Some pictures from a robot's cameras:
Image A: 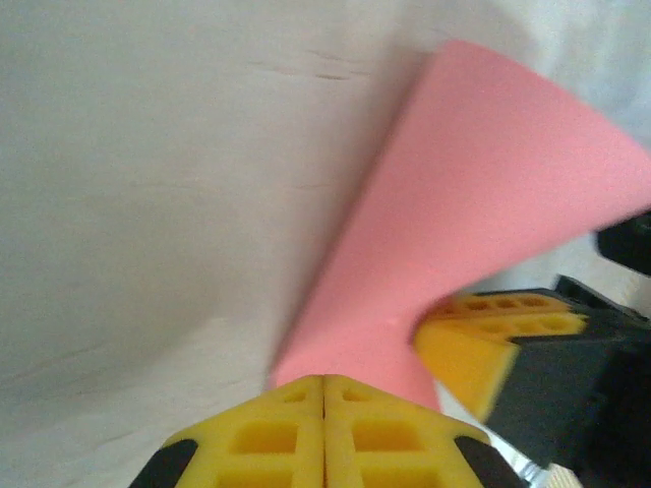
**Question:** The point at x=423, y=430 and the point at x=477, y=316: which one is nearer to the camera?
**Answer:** The point at x=423, y=430.

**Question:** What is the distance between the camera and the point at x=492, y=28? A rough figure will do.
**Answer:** Roughly 136 mm.

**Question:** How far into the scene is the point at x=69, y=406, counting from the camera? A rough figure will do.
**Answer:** Roughly 82 mm.

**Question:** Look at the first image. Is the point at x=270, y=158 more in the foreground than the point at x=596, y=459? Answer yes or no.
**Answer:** Yes.

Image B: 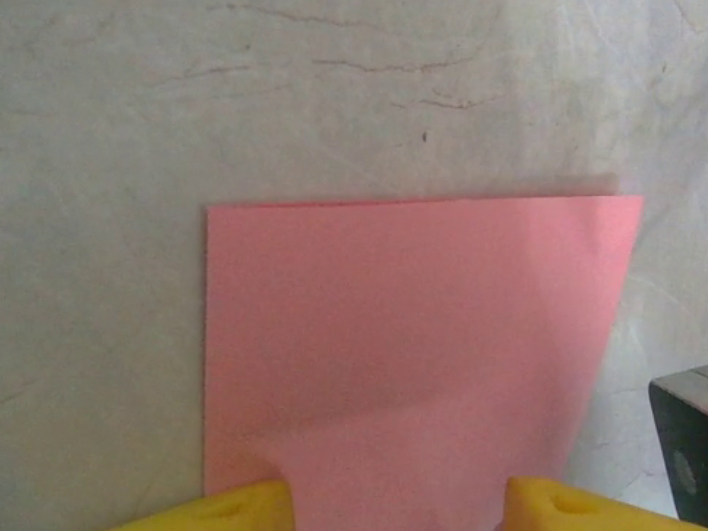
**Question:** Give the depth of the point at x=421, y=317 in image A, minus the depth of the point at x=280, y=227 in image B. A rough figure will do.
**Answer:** 90 mm.

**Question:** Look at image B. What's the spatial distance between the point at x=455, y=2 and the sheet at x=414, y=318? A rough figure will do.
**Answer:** Roughly 50 mm.

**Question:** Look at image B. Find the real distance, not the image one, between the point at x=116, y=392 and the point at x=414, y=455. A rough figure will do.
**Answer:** Roughly 59 mm.

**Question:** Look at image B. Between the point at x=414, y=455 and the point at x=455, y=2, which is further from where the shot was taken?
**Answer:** The point at x=414, y=455.

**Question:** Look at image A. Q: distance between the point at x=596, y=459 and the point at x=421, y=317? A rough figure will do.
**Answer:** Roughly 83 mm.

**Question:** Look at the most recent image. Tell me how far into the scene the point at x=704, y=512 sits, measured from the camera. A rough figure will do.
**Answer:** Roughly 115 mm.

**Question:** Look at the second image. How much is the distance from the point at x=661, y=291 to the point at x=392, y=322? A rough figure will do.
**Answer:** Roughly 100 mm.

